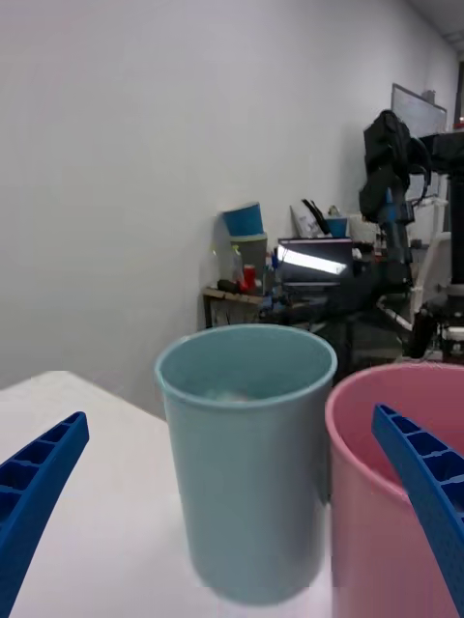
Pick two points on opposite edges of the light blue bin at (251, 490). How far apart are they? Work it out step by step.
Real size ≈ 13.4 cm
Edge pixels: (175, 464), (326, 464)
Apparent size = 326 - 175 = 151 px
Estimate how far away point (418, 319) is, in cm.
74.8
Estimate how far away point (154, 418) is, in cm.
65.3
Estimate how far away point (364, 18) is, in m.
2.830
